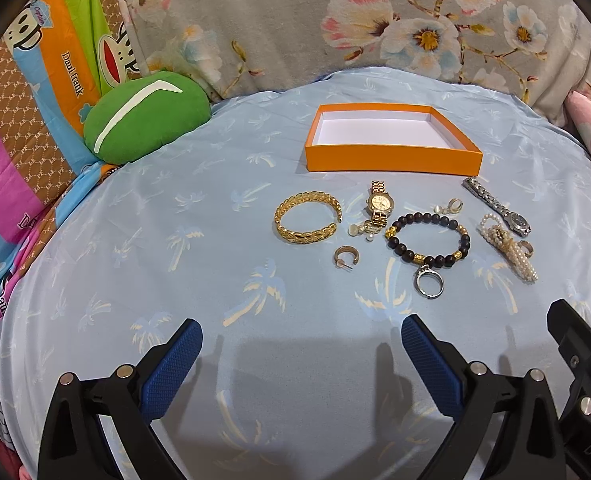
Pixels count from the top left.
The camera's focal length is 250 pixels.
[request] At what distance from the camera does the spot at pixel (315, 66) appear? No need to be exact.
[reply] That's 51 cm.
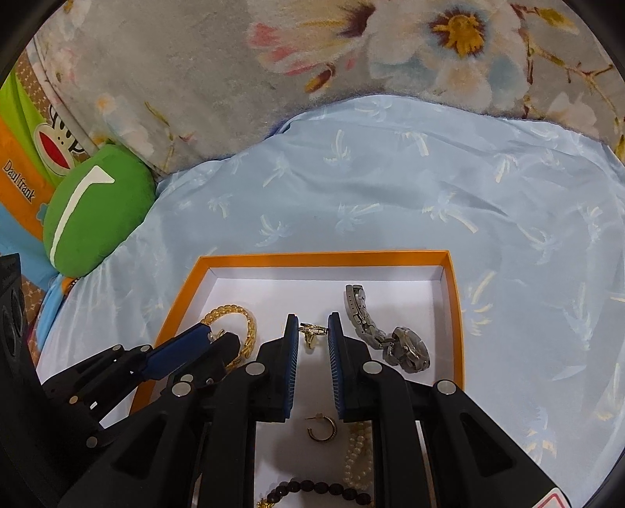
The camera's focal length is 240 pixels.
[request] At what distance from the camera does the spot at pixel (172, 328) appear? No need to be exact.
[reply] That's 17 cm.
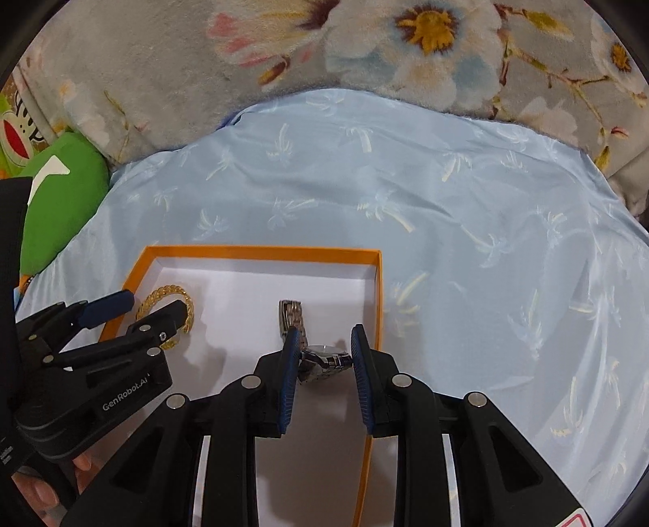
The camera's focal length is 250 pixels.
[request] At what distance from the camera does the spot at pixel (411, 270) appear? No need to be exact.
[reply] That's 18 cm.
